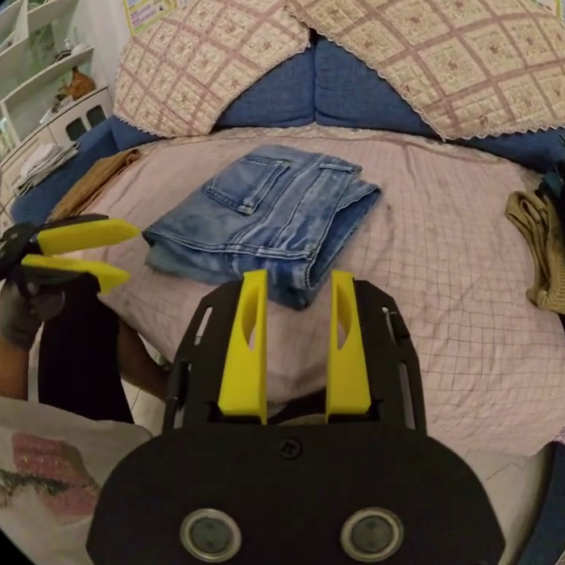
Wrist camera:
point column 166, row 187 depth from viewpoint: 46 cm
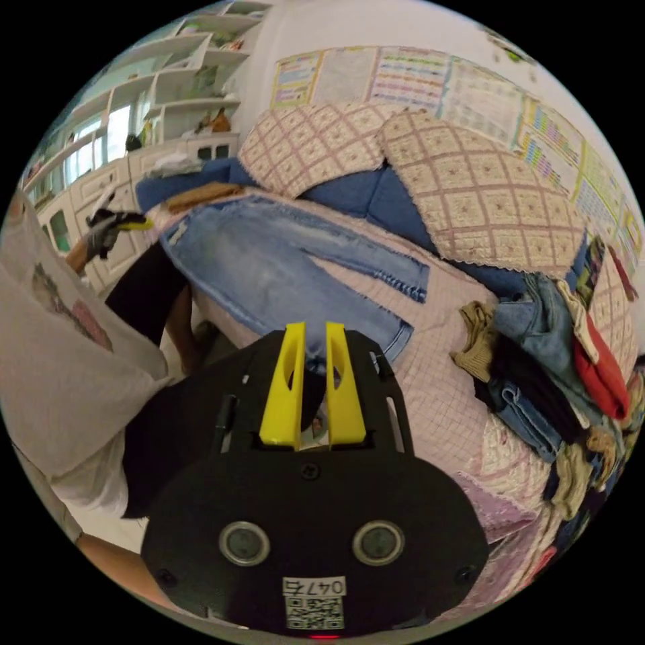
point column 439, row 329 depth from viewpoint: 35 cm
